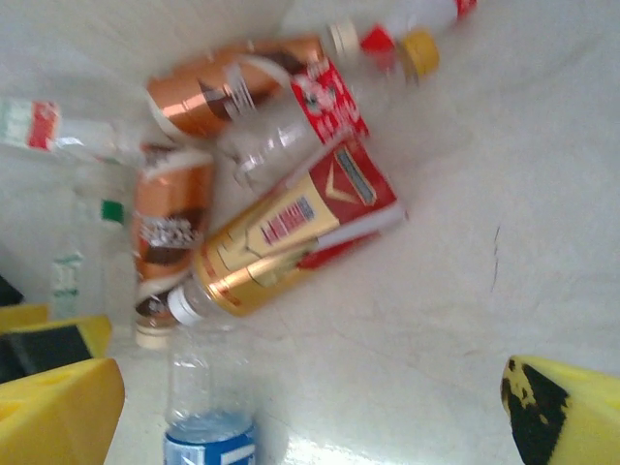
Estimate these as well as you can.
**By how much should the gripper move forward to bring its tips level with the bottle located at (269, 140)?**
Around 193mm forward.

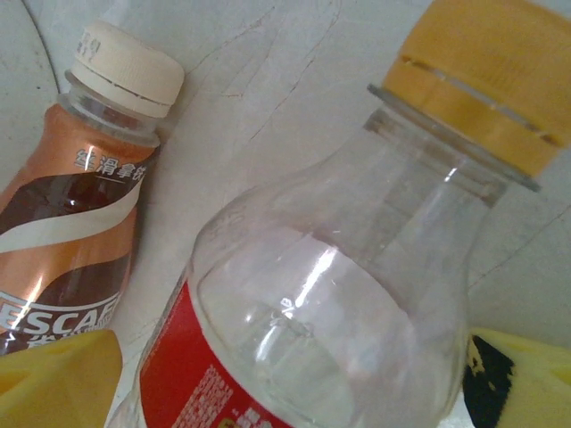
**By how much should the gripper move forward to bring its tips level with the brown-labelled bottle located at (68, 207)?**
Around 33mm forward.

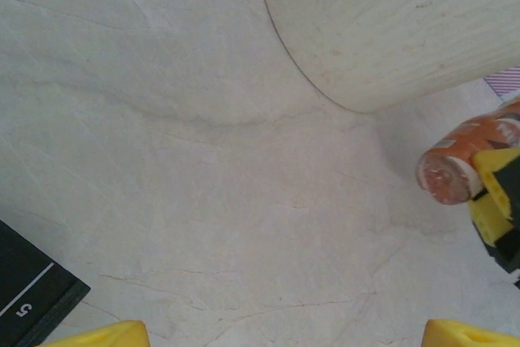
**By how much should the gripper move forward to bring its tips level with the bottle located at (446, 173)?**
Around 232mm forward.

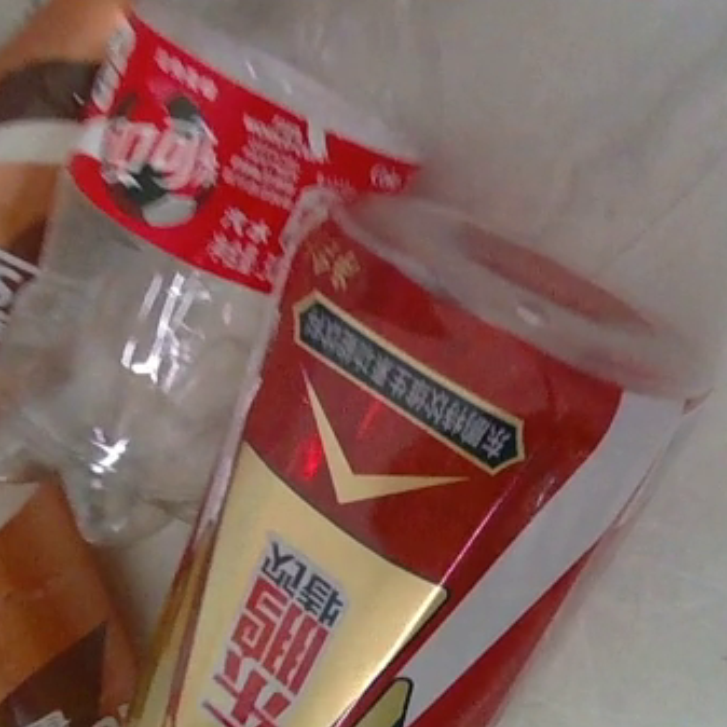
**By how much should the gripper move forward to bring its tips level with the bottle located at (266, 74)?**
Around 79mm forward.

